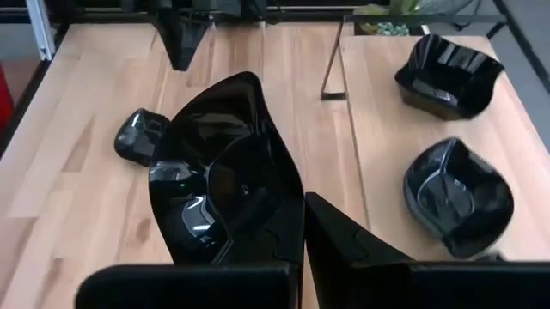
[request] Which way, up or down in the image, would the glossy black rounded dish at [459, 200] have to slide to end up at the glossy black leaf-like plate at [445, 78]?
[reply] up
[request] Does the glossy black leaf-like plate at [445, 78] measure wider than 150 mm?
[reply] no
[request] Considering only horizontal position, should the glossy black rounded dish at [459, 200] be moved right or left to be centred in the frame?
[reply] left
